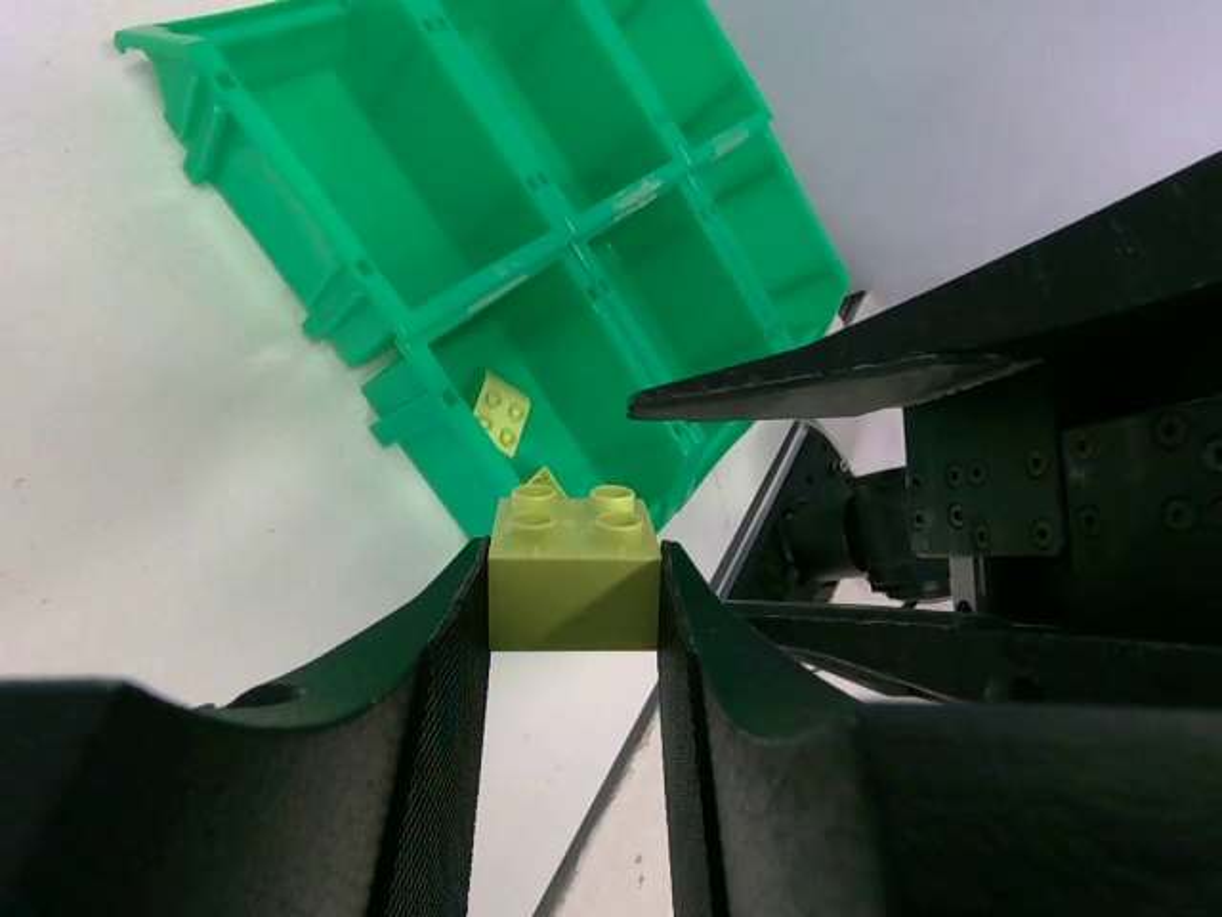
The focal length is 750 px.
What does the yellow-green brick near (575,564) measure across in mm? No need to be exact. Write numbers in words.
Thirty millimetres
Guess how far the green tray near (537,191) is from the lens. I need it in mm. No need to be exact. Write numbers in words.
Three hundred eighty millimetres
